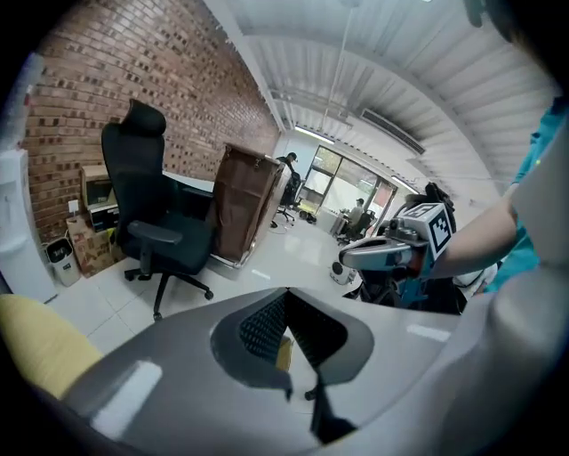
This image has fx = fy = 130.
1. depth check: the surface at (337, 312) beyond the surface at (399, 256)? Reply YES or NO.
NO.
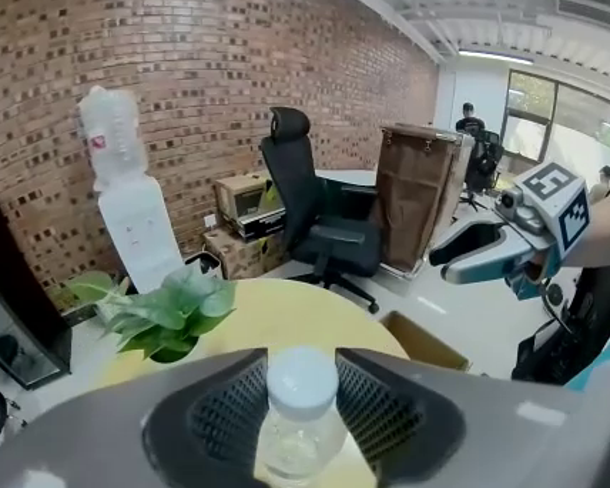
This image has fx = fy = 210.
2. depth check: the surface at (285, 387) beyond the surface at (389, 404)? Reply YES or NO.
YES.
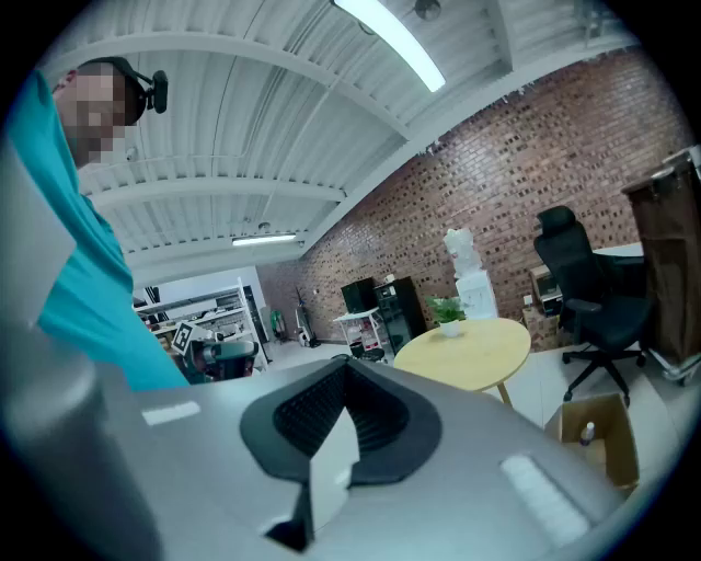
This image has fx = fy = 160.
3. depth check: the surface at (398, 346) beyond the surface at (328, 384)? Reply YES or NO.
YES.
